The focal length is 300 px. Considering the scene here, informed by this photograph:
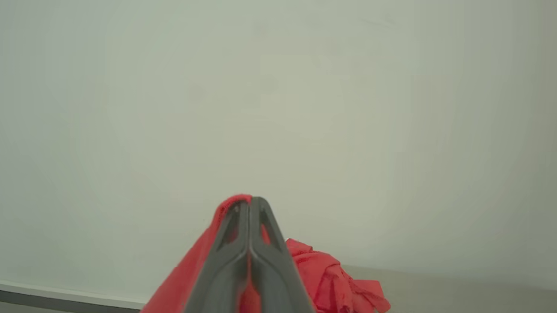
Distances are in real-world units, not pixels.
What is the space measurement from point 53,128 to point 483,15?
96.2cm

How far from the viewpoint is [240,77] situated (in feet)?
2.127

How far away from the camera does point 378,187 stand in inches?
28.05

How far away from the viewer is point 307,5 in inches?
24.69

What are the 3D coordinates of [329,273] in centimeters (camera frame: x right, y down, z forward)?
(6.9, 15.5, 37.2)

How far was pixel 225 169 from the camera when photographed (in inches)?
26.89

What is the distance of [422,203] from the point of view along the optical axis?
2.380 ft

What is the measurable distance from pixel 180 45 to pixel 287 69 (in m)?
0.229

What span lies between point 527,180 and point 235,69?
2.474ft

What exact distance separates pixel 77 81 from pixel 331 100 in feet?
1.826

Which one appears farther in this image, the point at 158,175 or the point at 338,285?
the point at 158,175

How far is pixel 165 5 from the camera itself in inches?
24.12

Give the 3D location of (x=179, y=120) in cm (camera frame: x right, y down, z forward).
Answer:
(-22.3, -8.1, 65.7)

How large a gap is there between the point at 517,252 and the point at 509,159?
0.270 m

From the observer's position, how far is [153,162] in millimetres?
668

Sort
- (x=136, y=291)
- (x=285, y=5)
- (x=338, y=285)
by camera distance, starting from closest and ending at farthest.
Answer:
1. (x=338, y=285)
2. (x=285, y=5)
3. (x=136, y=291)

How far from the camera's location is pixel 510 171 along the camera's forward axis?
720 mm

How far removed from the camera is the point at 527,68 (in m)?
0.668

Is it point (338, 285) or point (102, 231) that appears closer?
point (338, 285)

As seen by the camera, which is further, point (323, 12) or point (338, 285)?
point (323, 12)

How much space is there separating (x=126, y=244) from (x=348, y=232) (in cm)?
57.0

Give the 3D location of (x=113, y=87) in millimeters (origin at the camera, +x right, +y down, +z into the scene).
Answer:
(-361, -152, 635)

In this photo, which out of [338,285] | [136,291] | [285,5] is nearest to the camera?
[338,285]
